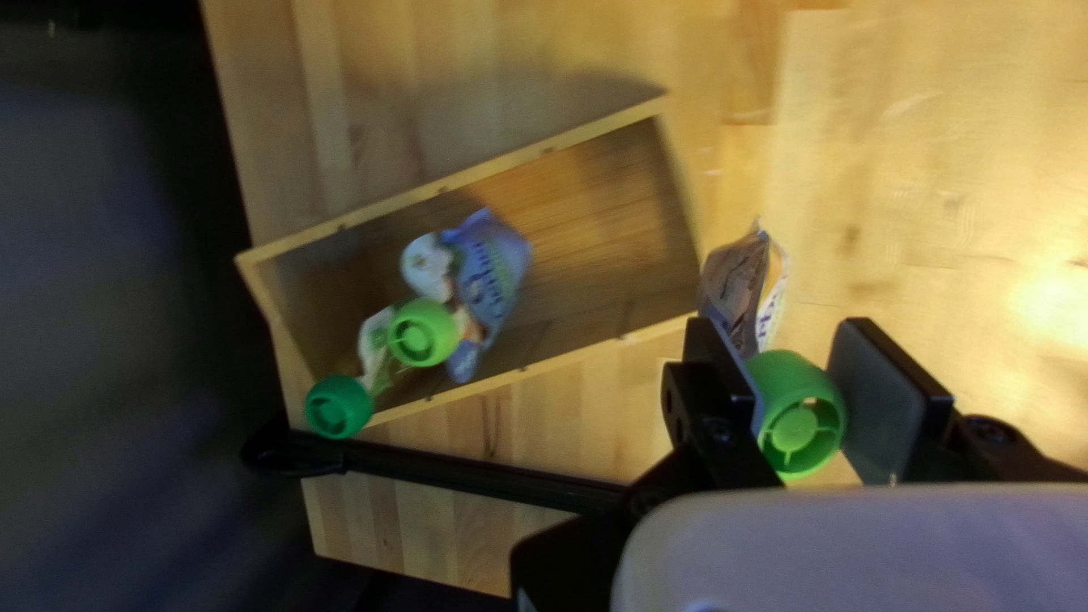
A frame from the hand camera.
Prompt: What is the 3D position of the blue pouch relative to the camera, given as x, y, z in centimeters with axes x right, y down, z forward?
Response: (-3.0, -2.9, 35.8)

